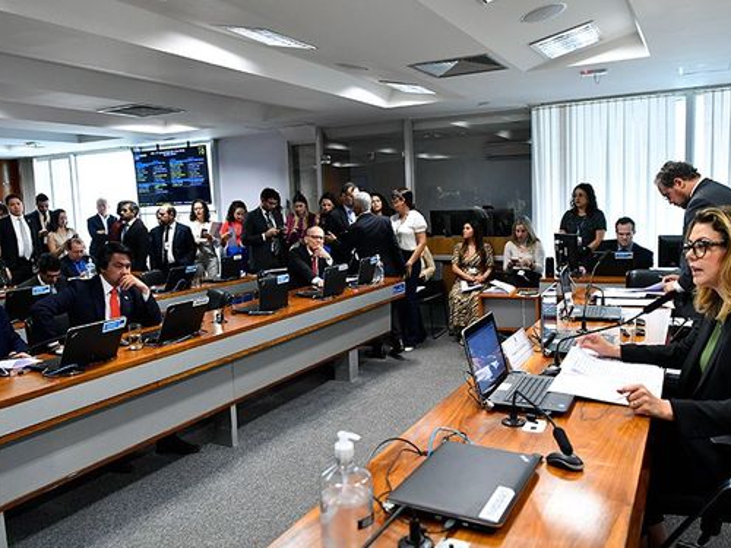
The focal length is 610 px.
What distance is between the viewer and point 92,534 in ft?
8.68

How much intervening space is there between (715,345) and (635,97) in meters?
5.55

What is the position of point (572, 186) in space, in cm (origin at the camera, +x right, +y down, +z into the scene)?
(240, -102, 716)

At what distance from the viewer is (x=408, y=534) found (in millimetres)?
1226

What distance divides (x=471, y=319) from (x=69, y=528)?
397cm

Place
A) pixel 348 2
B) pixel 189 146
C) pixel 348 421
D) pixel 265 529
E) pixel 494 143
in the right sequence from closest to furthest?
pixel 265 529 < pixel 348 2 < pixel 348 421 < pixel 494 143 < pixel 189 146

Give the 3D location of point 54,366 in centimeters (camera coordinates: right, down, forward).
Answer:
(-136, 40, 263)

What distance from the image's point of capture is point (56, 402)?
2416mm

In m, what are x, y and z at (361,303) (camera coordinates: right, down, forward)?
(-0.03, 0.23, 4.80)

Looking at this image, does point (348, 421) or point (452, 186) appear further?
point (452, 186)

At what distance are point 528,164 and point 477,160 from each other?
664mm

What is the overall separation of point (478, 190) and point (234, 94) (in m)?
3.47

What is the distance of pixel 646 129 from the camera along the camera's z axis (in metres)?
6.71

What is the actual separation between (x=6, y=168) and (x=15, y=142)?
2.71m

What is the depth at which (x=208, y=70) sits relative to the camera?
15.5 ft

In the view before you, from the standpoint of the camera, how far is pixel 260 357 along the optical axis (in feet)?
12.3

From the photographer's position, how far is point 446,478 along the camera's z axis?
1.38 m

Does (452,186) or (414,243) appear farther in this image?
(452,186)

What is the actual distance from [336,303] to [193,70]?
7.03 ft

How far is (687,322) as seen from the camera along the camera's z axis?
10.1 feet

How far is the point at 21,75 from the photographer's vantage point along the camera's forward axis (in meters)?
4.99

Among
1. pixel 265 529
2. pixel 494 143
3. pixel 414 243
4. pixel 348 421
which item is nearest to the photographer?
pixel 265 529

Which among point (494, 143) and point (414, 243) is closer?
point (414, 243)
